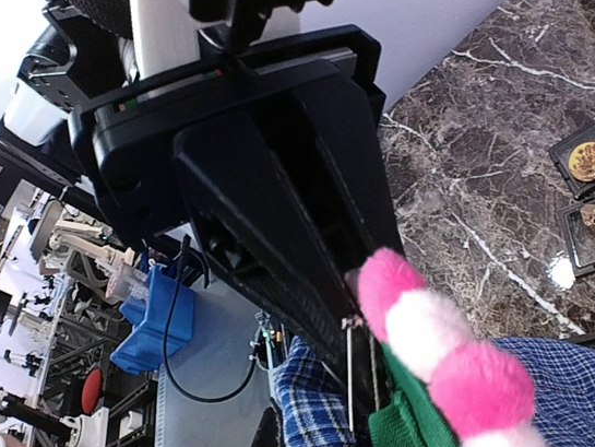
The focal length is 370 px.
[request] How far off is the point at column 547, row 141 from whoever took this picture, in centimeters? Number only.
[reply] 34.3
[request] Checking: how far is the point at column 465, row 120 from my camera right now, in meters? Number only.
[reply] 0.455
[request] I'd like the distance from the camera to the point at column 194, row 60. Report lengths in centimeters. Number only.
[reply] 9.9
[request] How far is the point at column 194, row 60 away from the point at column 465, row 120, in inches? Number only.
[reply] 17.6
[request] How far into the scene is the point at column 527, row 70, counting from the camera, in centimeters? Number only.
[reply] 40.1
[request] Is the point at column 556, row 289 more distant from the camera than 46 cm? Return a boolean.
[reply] false
